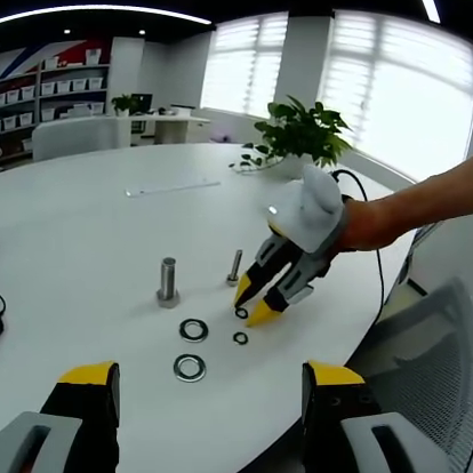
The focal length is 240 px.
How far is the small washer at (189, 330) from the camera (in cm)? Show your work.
Real size ≈ 3.6 cm
Opposite edges: (179, 330), (208, 330)
Size in the image = 208 - 179 = 29 px
Depth = focal length · real size / size in the image = 240 · 3.6 / 29 = 29.8 cm
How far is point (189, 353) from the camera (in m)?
0.268
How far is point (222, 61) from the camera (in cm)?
310.3
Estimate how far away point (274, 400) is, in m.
0.228
